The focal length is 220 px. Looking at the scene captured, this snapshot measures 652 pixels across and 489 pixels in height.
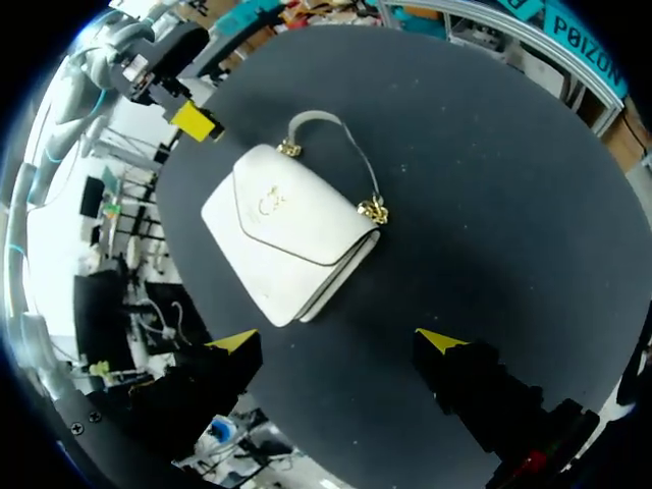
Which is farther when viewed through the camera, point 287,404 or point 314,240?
point 287,404

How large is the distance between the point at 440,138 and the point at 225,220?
274mm

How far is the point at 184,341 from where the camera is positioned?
0.969 m

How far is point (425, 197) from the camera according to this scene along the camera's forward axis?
0.689 ft

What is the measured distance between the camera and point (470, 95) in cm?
19.6

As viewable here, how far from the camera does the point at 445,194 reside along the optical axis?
202 millimetres

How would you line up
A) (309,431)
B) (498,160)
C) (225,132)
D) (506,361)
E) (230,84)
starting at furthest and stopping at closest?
(230,84), (225,132), (309,431), (498,160), (506,361)

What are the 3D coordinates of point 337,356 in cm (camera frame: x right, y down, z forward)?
(0.0, 11.4, 22.3)

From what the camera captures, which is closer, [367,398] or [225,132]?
[367,398]

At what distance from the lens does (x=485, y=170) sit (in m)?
0.187

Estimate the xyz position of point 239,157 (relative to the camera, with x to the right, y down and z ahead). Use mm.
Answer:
(-172, -170, 327)

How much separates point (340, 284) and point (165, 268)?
2376 mm

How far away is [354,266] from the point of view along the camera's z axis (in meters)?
0.221

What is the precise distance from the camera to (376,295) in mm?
216

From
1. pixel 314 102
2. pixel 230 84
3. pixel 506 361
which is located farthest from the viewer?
pixel 230 84

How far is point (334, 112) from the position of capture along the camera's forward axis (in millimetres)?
267

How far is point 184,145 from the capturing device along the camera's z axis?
1.481 feet

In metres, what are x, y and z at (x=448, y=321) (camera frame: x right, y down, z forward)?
(0.110, 0.067, 0.186)

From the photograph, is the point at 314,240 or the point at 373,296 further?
the point at 373,296

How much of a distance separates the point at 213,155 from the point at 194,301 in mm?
298

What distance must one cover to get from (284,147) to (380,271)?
0.678 ft

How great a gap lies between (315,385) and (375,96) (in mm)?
395

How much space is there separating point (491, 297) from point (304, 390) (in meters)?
0.242
